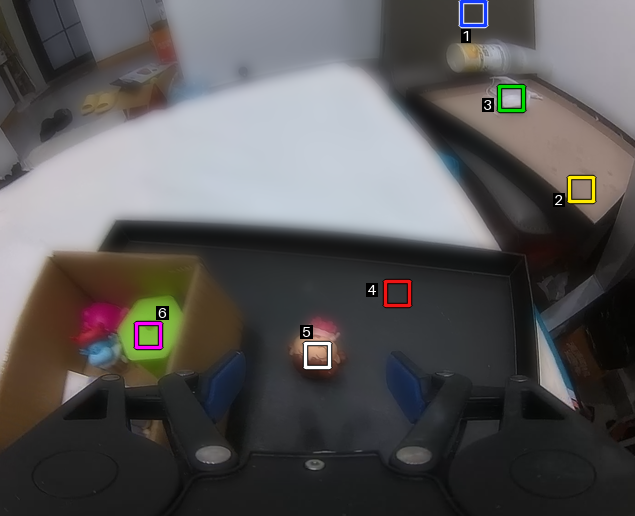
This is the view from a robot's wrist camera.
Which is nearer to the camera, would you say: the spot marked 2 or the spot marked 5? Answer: spot marked 5
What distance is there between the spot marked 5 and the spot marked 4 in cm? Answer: 9.1
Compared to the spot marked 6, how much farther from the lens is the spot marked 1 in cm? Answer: 29.9
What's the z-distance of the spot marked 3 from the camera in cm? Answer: 47.8
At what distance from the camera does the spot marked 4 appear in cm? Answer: 27.2
